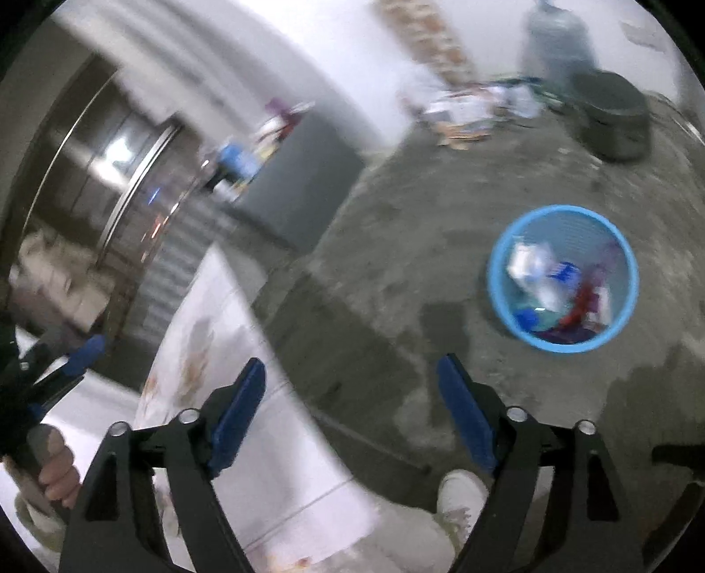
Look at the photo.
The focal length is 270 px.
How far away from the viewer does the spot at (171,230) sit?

203.3 centimetres

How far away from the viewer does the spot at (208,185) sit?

164.1 centimetres

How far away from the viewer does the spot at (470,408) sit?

7.8 centimetres

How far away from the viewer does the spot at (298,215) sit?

112.8 centimetres

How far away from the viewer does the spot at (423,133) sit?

111.4 centimetres

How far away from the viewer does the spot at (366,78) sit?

100.0 centimetres

